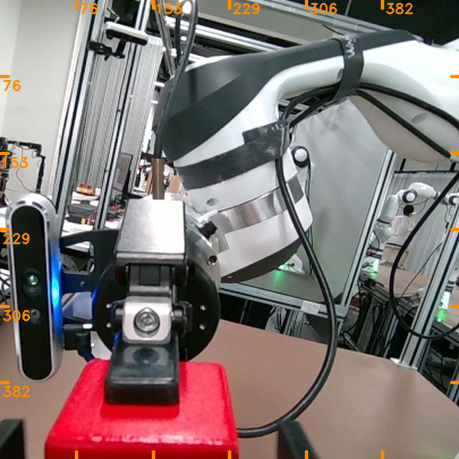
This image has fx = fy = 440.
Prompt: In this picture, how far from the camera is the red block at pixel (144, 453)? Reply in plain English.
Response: That's 4.9 inches.

